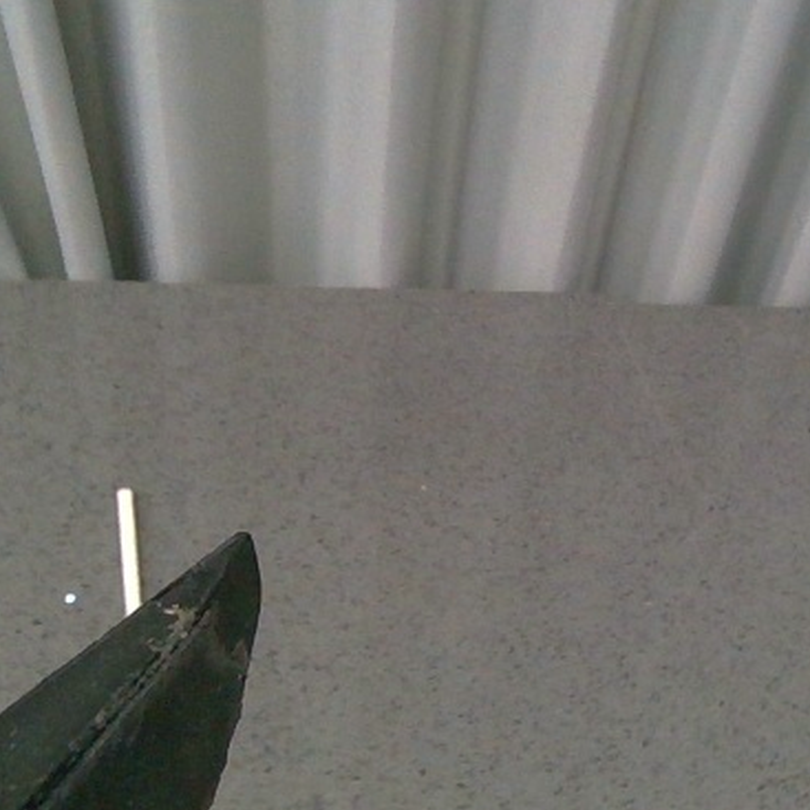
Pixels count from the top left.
Where does the chopstick at x=126, y=552 sit, left or right, with respect to the gripper?
left

How far does the hand need to go straight ahead to be even with the chopstick at x=126, y=552? I need it in m.
0.243

